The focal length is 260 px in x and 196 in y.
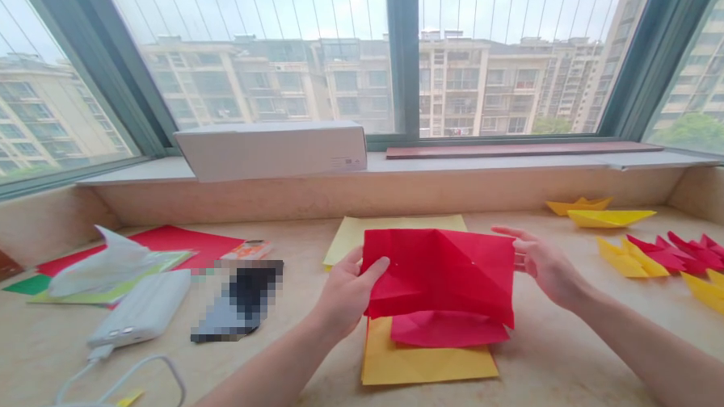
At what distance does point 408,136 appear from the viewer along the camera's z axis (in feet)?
2.62

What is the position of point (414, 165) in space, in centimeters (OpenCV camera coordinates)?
(13.7, -13.1, 64.6)

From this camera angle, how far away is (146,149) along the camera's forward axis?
2.931 feet

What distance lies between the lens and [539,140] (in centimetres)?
75.8

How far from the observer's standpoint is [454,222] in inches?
22.15

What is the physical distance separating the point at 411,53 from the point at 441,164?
40.4cm

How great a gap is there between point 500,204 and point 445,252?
0.40 meters

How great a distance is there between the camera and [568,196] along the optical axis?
0.61m

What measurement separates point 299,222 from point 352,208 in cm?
15.3

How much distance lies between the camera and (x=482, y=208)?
25.52 inches

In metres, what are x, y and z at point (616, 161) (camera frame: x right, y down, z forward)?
(0.650, -0.145, 0.542)

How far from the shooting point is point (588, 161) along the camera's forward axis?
1.848 feet

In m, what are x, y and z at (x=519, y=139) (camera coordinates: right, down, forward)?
(0.530, -0.290, 0.778)

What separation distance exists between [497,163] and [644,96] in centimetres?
60.7

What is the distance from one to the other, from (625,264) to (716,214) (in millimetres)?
448

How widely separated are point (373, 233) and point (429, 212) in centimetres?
36.8

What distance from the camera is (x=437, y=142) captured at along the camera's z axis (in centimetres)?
80.5

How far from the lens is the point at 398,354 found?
0.29 meters
